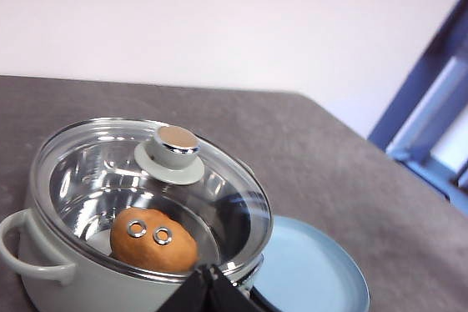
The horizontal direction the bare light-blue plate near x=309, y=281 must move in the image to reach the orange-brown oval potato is left.
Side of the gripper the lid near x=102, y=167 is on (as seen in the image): left
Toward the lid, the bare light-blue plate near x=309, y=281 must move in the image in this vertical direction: up.
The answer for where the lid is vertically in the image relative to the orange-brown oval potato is up.
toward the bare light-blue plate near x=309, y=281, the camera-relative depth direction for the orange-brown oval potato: farther
